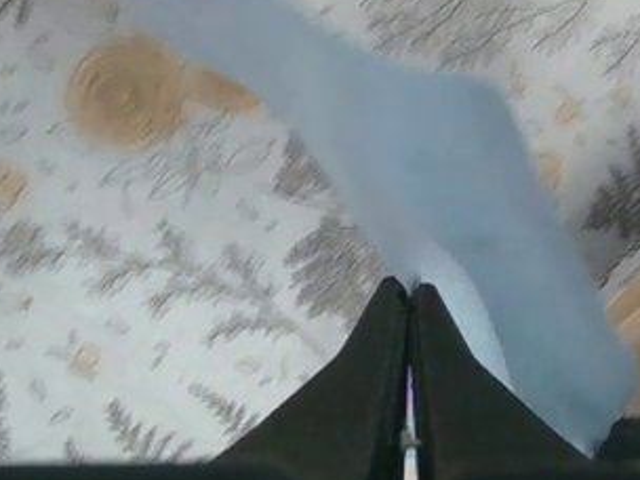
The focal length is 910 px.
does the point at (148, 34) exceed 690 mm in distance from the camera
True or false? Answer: False
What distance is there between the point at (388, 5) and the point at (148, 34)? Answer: 94 mm
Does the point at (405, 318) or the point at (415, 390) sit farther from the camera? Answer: The point at (405, 318)
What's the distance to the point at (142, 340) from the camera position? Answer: 337 mm
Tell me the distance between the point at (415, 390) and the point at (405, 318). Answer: 27 mm
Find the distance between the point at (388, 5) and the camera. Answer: 355 mm
